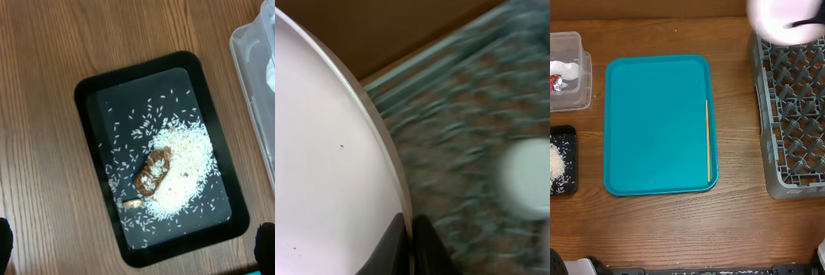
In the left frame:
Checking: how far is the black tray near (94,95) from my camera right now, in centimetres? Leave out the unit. 39.6
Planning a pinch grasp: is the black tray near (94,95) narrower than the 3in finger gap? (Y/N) N.
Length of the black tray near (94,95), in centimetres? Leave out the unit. 28.9
